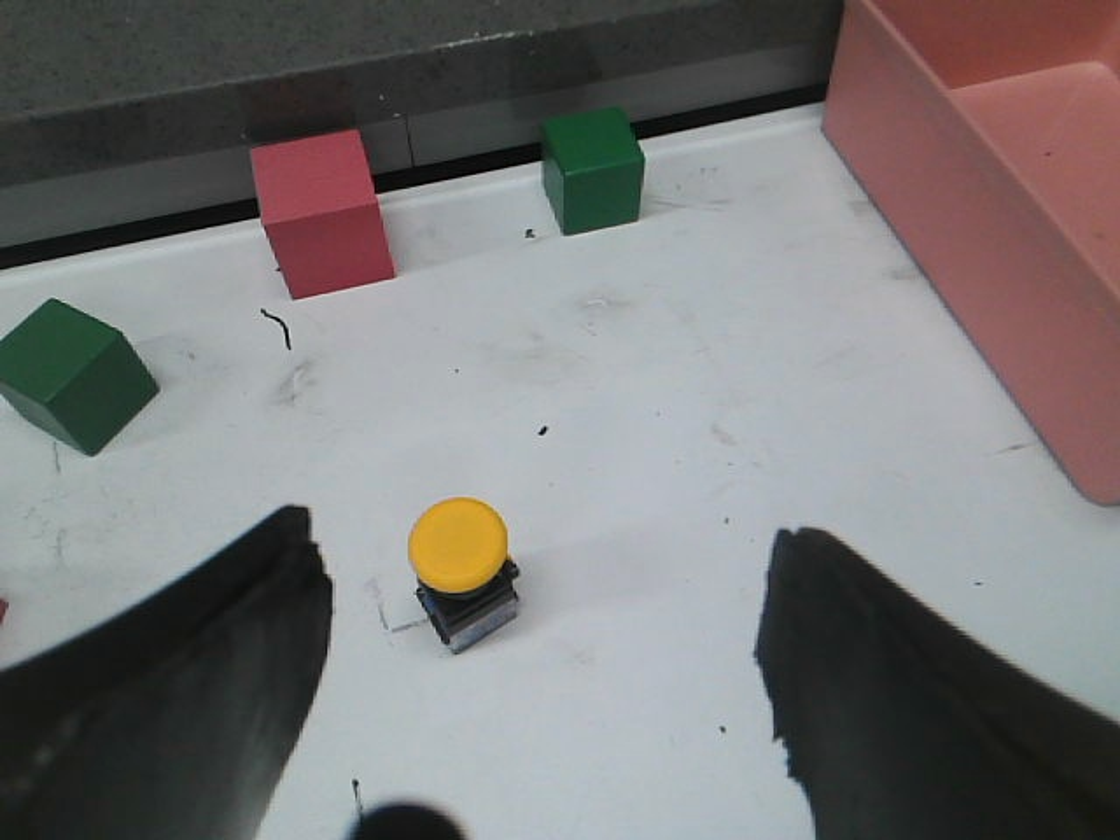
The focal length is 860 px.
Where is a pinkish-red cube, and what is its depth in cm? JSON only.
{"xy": [321, 210], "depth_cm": 44.1}
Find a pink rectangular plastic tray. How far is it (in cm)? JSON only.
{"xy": [954, 175], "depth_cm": 44.2}
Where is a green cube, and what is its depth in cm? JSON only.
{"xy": [76, 377], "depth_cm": 39.9}
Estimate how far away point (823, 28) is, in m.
0.526
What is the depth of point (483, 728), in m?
0.356
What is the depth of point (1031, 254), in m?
0.402
